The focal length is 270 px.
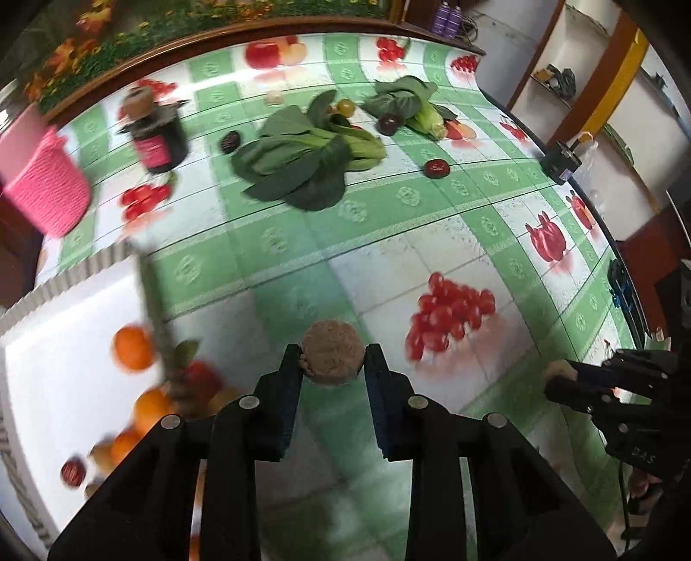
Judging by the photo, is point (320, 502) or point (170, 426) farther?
point (320, 502)

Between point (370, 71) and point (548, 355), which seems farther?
point (370, 71)

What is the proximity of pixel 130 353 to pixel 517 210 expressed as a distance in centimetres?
38.0

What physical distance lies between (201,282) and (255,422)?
129mm

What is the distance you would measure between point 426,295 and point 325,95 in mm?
227

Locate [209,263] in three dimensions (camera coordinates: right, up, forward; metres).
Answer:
(-0.090, 0.014, 0.178)

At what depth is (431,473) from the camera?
1.94 inches

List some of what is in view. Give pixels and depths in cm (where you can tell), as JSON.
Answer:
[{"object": "bok choy", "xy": [425, 114], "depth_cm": 25.1}, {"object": "white box", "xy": [64, 328]}, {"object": "dark jar", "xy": [157, 136], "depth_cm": 17.5}, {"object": "green grape", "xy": [345, 105], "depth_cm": 25.8}, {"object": "pink knitted basket", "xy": [41, 190]}, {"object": "round brown rough fruit", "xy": [332, 356], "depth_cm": 10.9}]

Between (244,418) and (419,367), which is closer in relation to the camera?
(244,418)

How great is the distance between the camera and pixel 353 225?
0.671 ft

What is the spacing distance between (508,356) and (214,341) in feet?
0.718

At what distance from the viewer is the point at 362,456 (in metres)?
0.138

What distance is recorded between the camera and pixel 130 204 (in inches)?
7.62

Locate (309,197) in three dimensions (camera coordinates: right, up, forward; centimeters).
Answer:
(-1.9, 6.9, 20.6)

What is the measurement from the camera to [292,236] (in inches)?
7.67

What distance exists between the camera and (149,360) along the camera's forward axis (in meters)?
0.132

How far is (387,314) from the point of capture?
0.584 feet

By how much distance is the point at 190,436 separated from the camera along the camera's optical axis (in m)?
0.063
